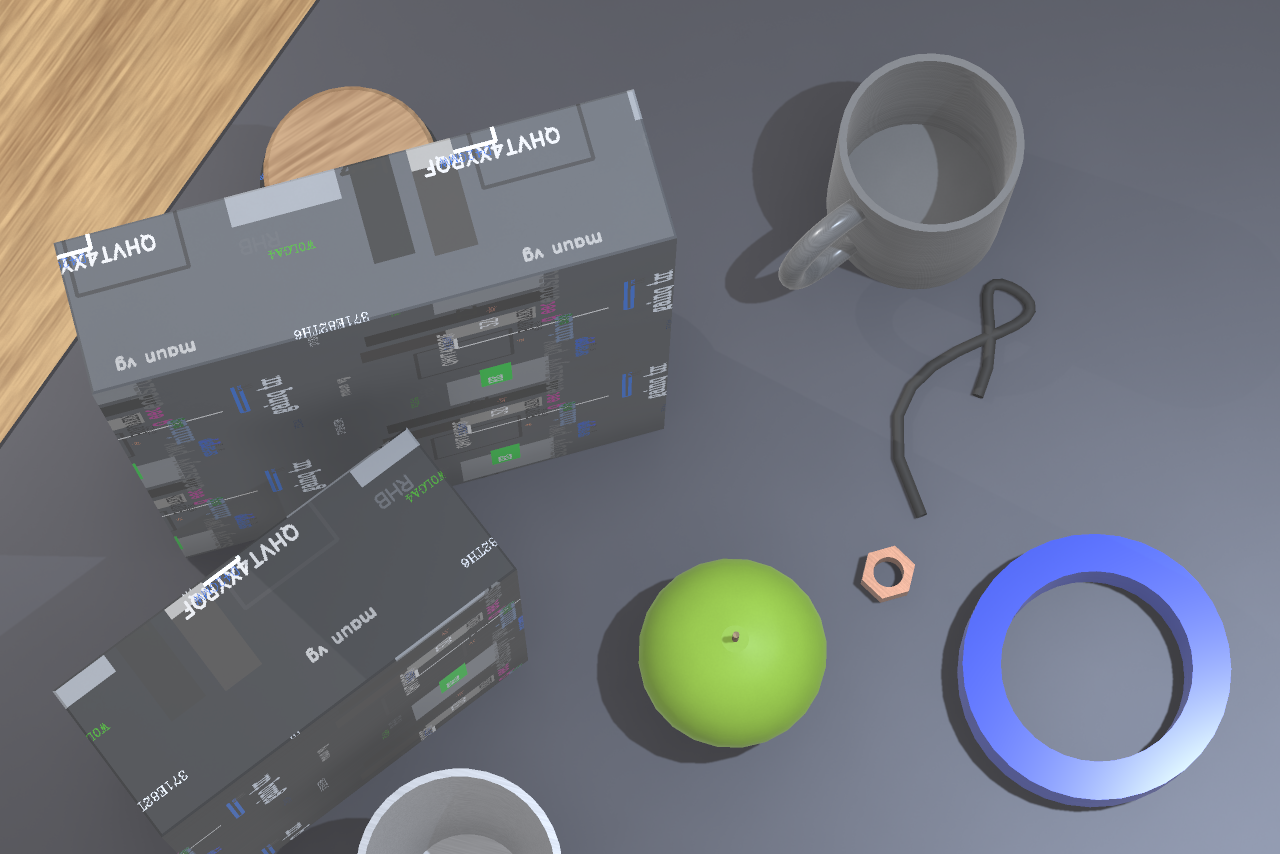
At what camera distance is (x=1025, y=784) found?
155.7 cm

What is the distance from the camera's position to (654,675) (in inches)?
59.99

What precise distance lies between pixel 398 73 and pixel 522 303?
318mm

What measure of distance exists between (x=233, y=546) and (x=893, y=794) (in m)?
0.283

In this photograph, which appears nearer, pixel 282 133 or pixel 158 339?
pixel 158 339

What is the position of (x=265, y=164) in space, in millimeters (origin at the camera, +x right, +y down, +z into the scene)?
(-143, -100, 1500)

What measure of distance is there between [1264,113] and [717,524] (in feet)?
0.938

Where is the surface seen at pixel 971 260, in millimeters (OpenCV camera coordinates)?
(134, -67, 1592)

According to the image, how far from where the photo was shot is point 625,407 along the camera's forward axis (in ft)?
5.042

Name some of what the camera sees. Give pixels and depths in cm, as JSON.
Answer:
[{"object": "nut", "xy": [894, 558], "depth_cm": 157.6}]

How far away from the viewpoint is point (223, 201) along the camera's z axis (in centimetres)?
130.6

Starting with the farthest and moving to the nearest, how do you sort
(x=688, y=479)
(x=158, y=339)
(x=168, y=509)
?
(x=688, y=479)
(x=168, y=509)
(x=158, y=339)

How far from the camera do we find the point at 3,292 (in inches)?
97.33

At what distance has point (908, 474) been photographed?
62.55 inches

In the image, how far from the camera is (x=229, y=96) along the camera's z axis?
98.46 inches

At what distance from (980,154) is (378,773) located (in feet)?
1.157

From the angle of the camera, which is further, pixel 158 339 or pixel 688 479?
pixel 688 479

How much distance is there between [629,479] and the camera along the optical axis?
1.592 meters
